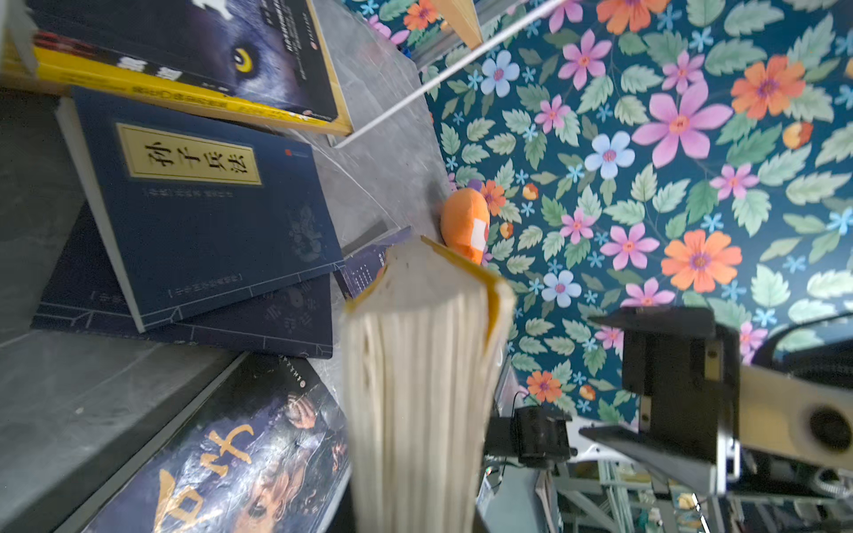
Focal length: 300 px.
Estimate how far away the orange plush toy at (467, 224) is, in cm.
58.8
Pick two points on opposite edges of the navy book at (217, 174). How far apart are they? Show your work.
Physical size: about 18.8 cm
Edge pixels: (94, 215), (309, 145)
Apparent size = sqrt((309 - 94)^2 + (215 - 145)^2) = 226 px
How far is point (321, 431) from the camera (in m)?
0.269
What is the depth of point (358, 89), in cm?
48.2
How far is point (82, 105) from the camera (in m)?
0.163
